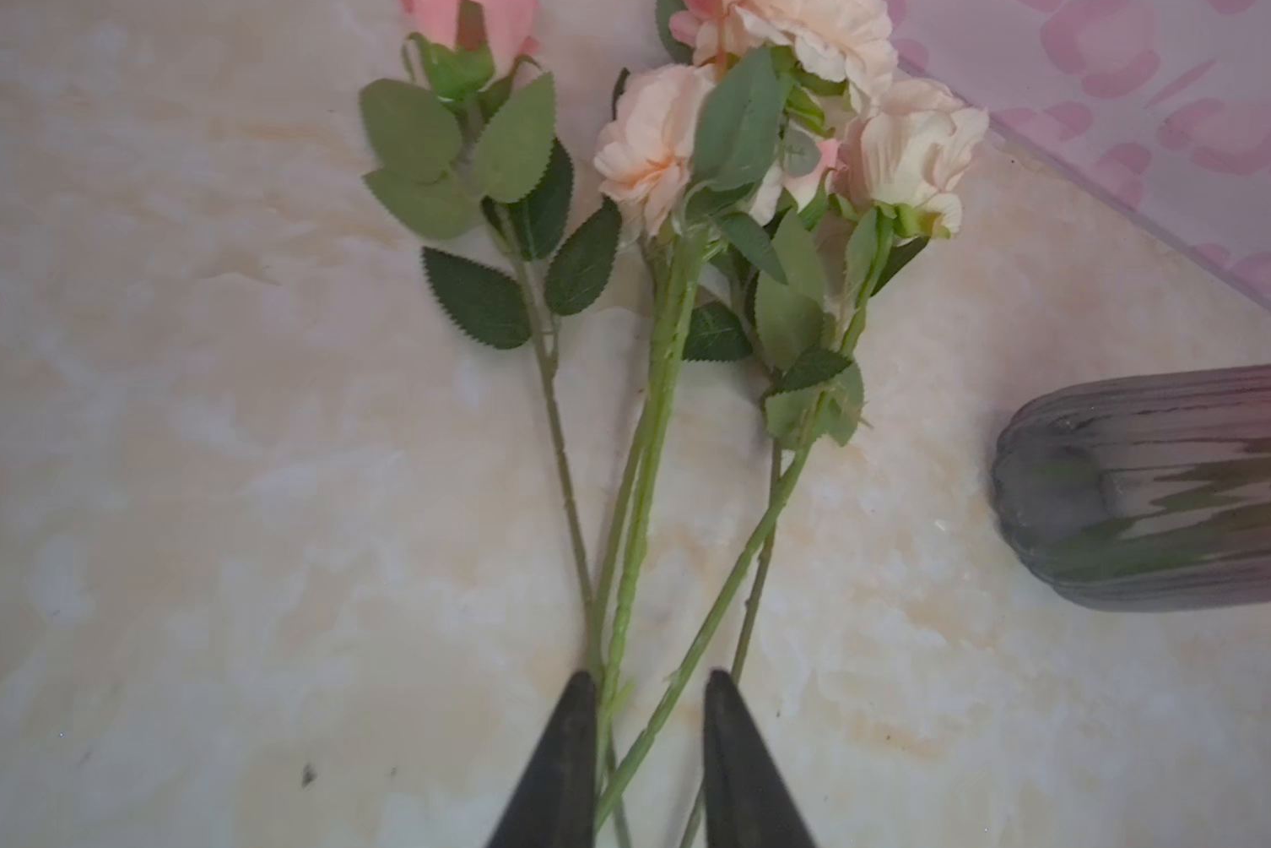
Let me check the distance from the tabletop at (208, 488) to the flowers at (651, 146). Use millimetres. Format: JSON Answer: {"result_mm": 192}
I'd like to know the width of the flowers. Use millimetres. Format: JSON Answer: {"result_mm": 37}
